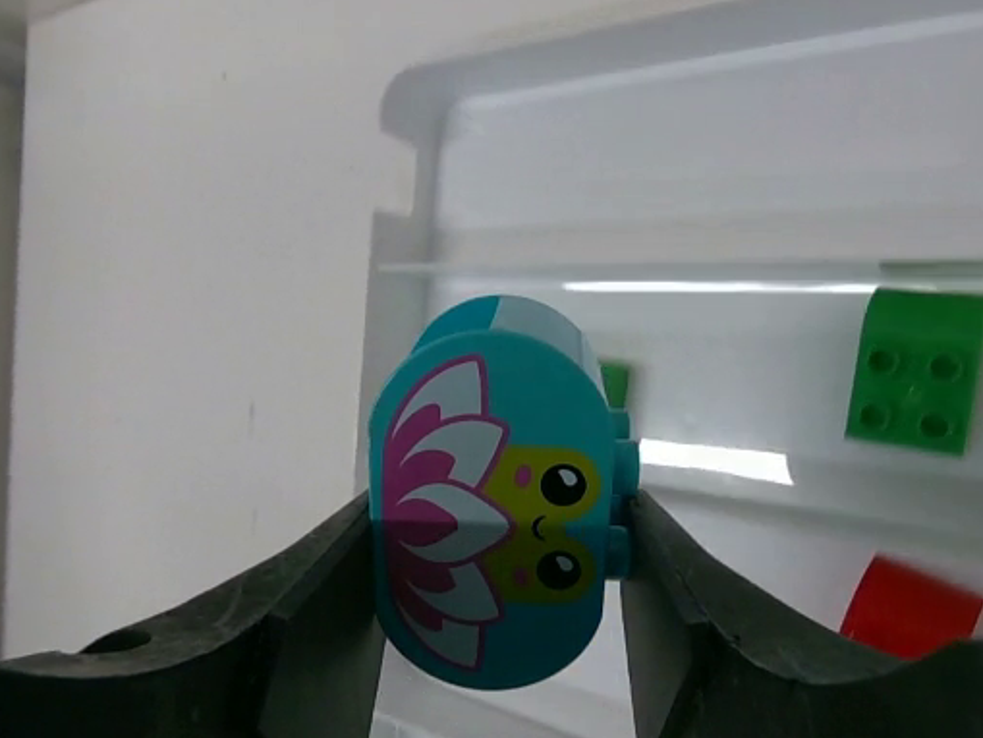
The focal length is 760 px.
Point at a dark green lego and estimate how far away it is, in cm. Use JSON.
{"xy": [926, 337], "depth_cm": 21.2}
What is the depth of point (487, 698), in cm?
32.3
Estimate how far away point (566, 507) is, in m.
0.122
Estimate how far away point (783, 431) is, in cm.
25.3
